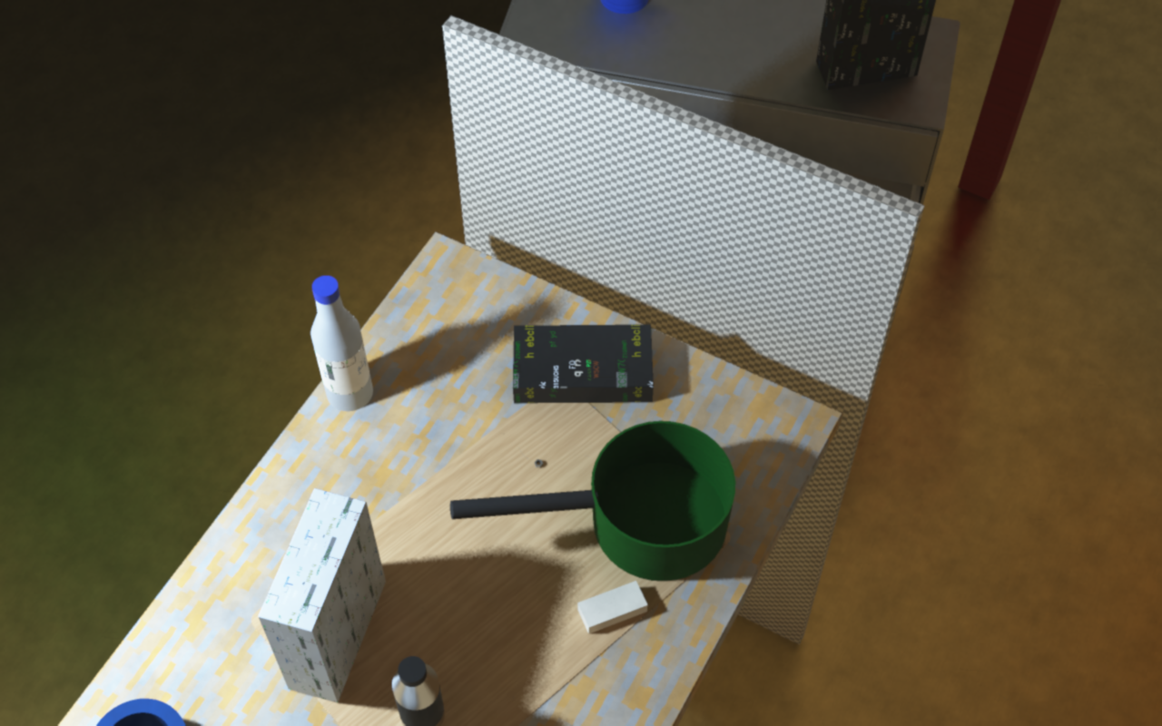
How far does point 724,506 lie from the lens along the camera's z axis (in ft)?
6.327

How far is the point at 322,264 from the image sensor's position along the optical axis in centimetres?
327.0

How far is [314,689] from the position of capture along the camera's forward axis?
70.40 inches

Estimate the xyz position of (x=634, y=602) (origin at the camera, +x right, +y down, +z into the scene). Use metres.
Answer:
(0.062, 0.281, 1.854)

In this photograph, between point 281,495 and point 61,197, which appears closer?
point 281,495

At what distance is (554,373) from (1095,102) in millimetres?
2000

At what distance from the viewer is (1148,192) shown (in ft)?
11.047

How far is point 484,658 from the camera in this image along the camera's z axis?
6.021ft

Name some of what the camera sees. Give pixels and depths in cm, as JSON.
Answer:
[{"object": "pot", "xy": [644, 500], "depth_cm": 194.5}]

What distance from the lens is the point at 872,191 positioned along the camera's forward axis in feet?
5.953

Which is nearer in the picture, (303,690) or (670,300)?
(303,690)

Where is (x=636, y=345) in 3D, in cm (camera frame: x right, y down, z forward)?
(7.2, -2.3, 203.3)

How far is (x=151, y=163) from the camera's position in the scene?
342.2 cm

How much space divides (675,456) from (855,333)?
28.6 centimetres

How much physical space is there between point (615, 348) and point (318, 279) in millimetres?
403

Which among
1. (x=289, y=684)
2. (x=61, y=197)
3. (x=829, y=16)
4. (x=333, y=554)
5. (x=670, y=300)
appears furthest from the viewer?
(x=61, y=197)

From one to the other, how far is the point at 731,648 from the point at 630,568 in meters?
0.975

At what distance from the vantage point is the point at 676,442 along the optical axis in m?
1.931
